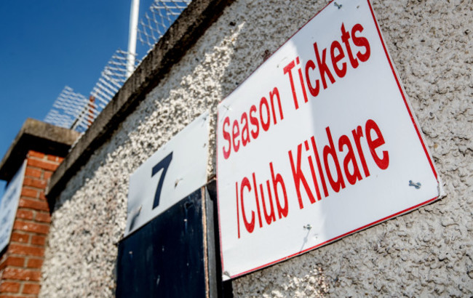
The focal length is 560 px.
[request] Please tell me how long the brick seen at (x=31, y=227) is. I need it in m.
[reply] I'd put the brick seen at (x=31, y=227) at 0.19 m.
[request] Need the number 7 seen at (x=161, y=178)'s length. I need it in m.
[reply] Somewhere around 0.23 m.
